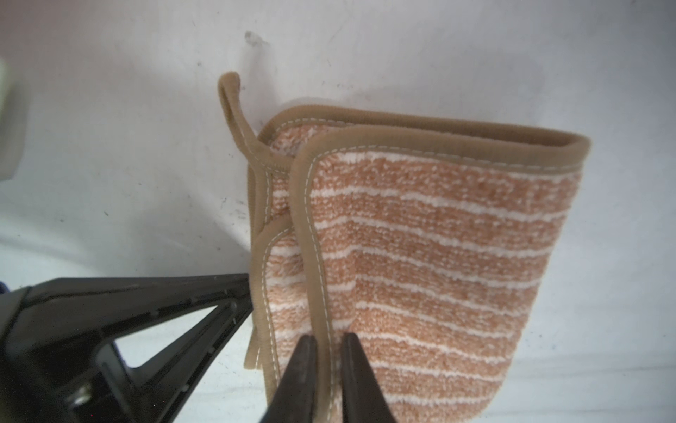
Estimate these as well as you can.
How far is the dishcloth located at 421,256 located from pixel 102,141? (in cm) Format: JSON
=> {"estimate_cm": 15.2}
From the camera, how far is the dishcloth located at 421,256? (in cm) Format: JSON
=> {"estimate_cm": 9.2}
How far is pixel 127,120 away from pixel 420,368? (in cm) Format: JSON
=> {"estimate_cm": 16.7}
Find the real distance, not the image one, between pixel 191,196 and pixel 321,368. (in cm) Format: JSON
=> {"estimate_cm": 9.5}
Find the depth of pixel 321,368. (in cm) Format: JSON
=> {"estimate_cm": 7.7}
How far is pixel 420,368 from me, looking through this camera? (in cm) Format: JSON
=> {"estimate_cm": 10.3}
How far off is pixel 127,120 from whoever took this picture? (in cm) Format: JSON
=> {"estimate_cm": 10.8}
